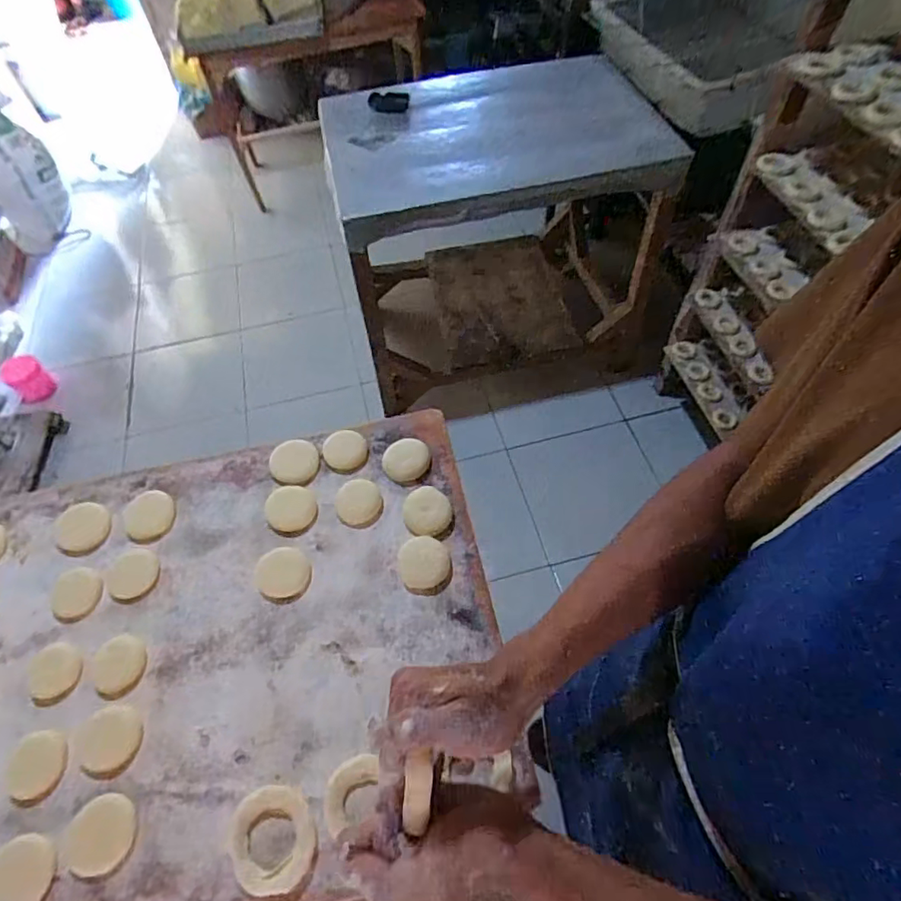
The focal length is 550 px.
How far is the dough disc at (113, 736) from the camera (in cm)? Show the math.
Edge pixels: (109, 704), (109, 778)
Actual size ≈ 6.2 cm
Size in the image = 778 - 704 = 74 px
Distance from the camera = focal length * actual size / size in the image = 550 * 6.2 / 74 = 46.1 cm
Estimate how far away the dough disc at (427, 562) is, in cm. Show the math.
Edge pixels: (424, 536), (424, 594)
Actual size ≈ 5.6 cm
Size in the image = 594 - 536 = 58 px
Distance from the camera = focal length * actual size / size in the image = 550 * 5.6 / 58 = 53.1 cm
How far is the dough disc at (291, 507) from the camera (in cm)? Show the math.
Edge pixels: (264, 510), (318, 510)
Actual size ≈ 5.5 cm
Size in the image = 318 - 264 = 54 px
Distance from the camera = focal length * actual size / size in the image = 550 * 5.5 / 54 = 56.0 cm
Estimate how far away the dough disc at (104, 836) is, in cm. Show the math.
Edge pixels: (100, 795), (100, 878)
Actual size ≈ 6.5 cm
Size in the image = 878 - 795 = 83 px
Distance from the camera = focal length * actual size / size in the image = 550 * 6.5 / 83 = 43.1 cm
